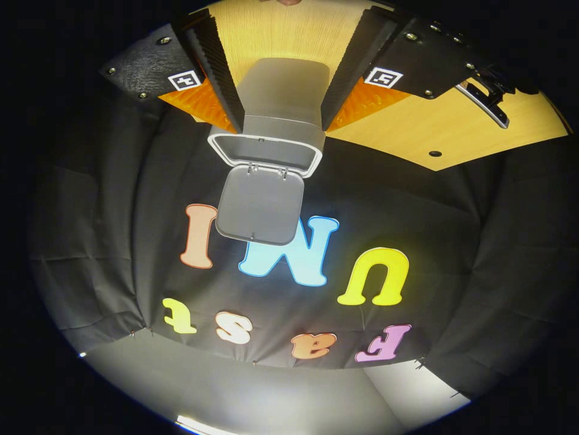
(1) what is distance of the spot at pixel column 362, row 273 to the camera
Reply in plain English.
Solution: The spot at pixel column 362, row 273 appears at a camera distance of 27.1 inches.
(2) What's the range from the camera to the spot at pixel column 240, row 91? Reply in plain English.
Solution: Along the camera's viewing axis, the spot at pixel column 240, row 91 is 10.1 inches out.
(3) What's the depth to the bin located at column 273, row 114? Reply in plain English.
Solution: Measured from the camera, the bin located at column 273, row 114 is 9.9 inches away.
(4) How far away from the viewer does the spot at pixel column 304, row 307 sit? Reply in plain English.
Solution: Looking through the camera, the spot at pixel column 304, row 307 is about 27.7 inches away.
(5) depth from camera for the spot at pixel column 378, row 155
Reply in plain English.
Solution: The distance from the camera to the spot at pixel column 378, row 155 comes out to 27.3 inches.
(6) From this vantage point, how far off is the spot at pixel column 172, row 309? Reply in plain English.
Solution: As far as I can tell, the spot at pixel column 172, row 309 is 28.4 inches from the camera.
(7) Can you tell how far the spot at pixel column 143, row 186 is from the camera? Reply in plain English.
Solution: The camera depth at the spot at pixel column 143, row 186 is 28.0 inches.
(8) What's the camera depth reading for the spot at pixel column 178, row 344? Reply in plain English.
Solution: Relative to the camera, the spot at pixel column 178, row 344 sits at a depth of 29.2 inches.
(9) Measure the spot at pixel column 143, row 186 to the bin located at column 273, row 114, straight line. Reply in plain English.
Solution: The segment joining the spot at pixel column 143, row 186 and the bin located at column 273, row 114 has a length of 32.0 inches.
